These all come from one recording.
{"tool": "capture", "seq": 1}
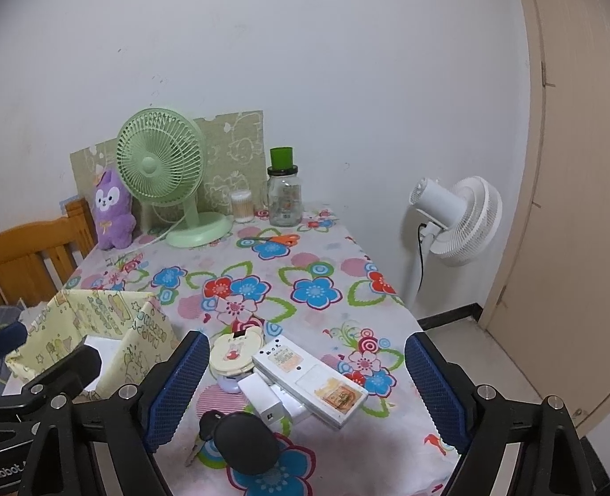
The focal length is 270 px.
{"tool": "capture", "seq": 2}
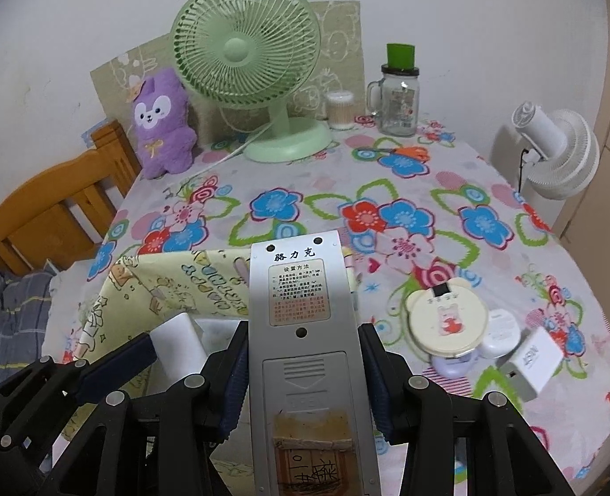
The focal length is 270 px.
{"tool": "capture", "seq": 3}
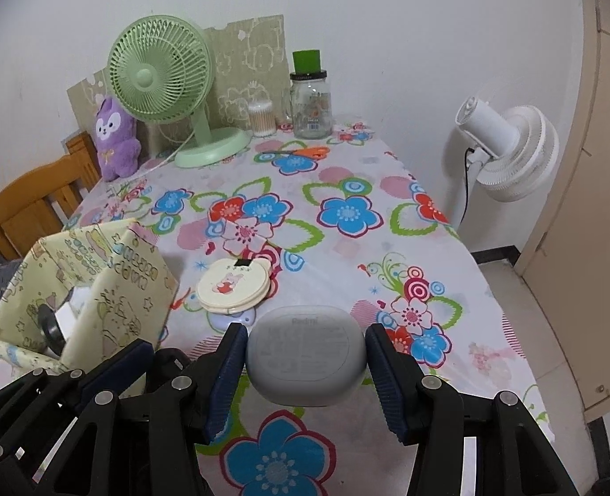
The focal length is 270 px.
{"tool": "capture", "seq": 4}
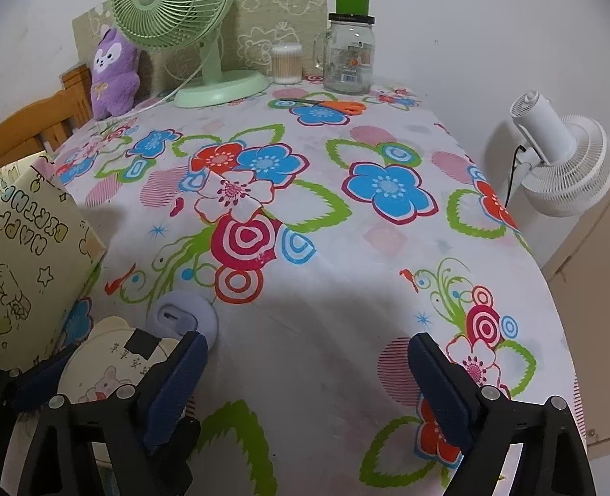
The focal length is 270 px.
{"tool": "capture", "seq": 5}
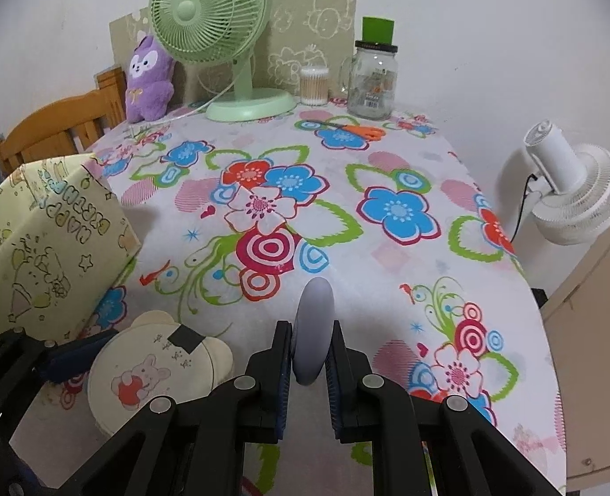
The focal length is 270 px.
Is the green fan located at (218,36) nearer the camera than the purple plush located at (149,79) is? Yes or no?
yes

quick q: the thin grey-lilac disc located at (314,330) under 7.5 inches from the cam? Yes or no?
yes

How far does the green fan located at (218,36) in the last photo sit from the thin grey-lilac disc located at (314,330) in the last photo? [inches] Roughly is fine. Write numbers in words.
sixteen inches

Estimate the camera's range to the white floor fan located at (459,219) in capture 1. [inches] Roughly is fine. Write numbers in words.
twenty-seven inches

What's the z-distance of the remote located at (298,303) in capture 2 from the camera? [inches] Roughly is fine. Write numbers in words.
four inches

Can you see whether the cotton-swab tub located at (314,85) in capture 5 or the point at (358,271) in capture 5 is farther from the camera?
the cotton-swab tub located at (314,85) in capture 5

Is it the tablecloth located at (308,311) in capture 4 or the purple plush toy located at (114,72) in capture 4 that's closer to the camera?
the tablecloth

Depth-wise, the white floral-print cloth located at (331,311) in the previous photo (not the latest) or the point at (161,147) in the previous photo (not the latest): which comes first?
the white floral-print cloth located at (331,311) in the previous photo (not the latest)

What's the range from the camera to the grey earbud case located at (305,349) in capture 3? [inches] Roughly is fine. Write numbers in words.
four inches

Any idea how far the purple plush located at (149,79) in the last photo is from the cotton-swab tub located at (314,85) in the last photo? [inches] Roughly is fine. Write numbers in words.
fourteen inches

